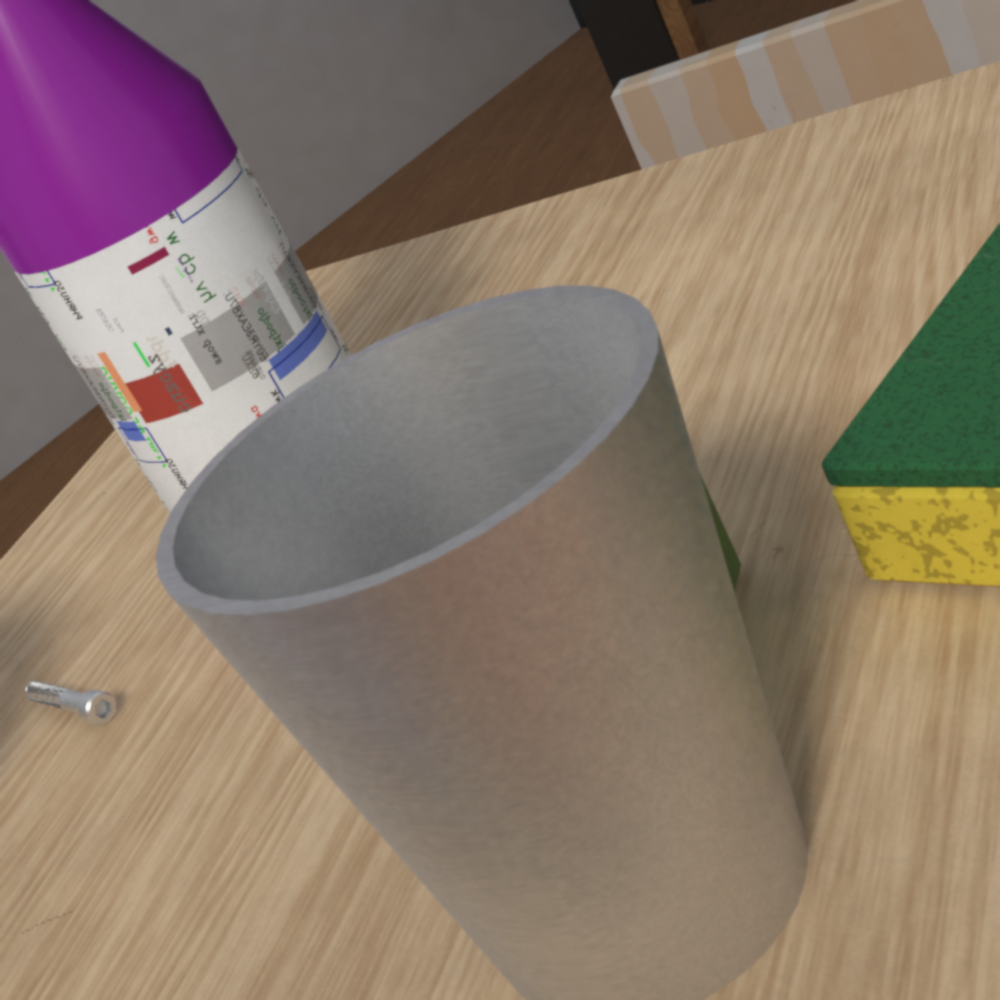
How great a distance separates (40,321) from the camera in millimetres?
3153

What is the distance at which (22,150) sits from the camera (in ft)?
1.253

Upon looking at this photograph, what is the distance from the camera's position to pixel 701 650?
249 mm

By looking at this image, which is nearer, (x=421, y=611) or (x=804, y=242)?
(x=421, y=611)

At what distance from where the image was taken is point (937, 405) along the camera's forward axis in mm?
333

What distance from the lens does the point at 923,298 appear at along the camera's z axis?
17.42 inches

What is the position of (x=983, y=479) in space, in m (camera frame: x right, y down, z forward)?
(0.091, -0.004, 0.310)

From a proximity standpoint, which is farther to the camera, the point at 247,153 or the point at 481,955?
the point at 247,153

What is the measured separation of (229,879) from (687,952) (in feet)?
0.426

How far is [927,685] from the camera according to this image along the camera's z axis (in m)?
0.313

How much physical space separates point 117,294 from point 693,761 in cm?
20.7

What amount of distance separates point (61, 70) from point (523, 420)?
16.2 cm

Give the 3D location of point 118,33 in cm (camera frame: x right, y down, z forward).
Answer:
(-9.1, -11.1, 39.2)

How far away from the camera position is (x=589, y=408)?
0.283 metres

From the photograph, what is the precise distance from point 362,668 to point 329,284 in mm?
465

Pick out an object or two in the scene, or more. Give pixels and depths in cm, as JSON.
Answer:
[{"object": "bolt", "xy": [75, 701], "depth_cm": 44.7}]

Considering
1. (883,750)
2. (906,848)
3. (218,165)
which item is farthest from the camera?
(218,165)

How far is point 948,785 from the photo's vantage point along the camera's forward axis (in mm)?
289
